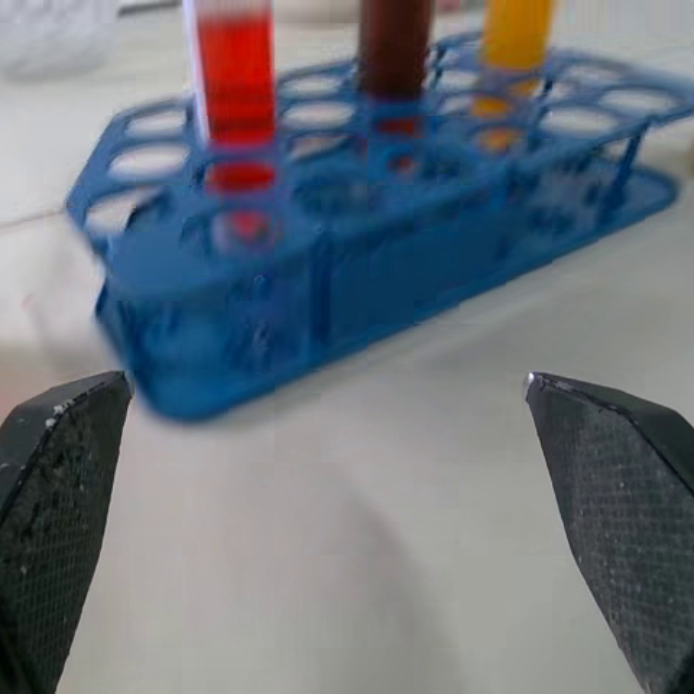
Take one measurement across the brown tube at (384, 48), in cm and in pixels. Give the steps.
Physical size ≈ 2.6 cm
Endpoints: (359, 47), (425, 51)
Size in the image = √((425 - 359)² + (51 - 47)²) = 66 px
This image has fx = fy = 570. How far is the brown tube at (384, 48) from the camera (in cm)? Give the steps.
Depth = focal length × physical size / size in the image = 570 × 2.6 / 66 = 22.5 cm
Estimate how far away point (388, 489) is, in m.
0.141
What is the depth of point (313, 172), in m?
0.184
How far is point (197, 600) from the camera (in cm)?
12.2
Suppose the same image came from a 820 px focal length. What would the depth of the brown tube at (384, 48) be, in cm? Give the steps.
Depth = focal length × physical size / size in the image = 820 × 2.6 / 66 = 32.3 cm
